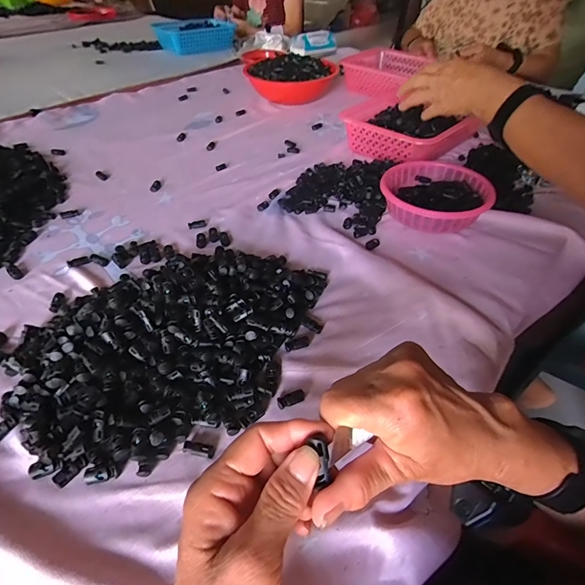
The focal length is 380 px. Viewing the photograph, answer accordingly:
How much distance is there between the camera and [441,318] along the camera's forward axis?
0.454 meters

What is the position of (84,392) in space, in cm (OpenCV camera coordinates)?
(-19.7, 9.5, 35.9)

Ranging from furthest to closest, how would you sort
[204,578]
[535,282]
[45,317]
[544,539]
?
[535,282], [45,317], [544,539], [204,578]

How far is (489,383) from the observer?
39.6 centimetres

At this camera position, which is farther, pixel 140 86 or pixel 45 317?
pixel 140 86

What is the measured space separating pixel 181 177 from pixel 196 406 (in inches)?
18.97

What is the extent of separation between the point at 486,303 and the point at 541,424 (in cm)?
22.8

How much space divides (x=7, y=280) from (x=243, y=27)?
4.512 feet

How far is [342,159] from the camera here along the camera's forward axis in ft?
2.484

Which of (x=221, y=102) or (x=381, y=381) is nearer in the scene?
(x=381, y=381)

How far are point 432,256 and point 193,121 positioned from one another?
0.647m

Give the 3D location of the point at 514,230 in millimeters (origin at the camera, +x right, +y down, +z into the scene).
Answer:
(332, -93, 571)

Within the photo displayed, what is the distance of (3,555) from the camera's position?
27.9cm

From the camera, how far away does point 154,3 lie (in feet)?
6.522

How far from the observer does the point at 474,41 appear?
1.124 metres

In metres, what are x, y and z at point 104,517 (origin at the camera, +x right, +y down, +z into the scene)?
(-0.153, 0.183, 0.308)

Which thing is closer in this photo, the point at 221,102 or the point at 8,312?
the point at 8,312

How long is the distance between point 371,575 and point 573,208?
61.6 cm

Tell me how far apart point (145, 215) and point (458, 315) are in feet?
1.617

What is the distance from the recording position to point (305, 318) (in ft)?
1.503

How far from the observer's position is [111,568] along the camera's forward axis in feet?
0.912

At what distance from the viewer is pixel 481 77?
0.504m

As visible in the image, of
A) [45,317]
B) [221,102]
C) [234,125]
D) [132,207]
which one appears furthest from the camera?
[221,102]
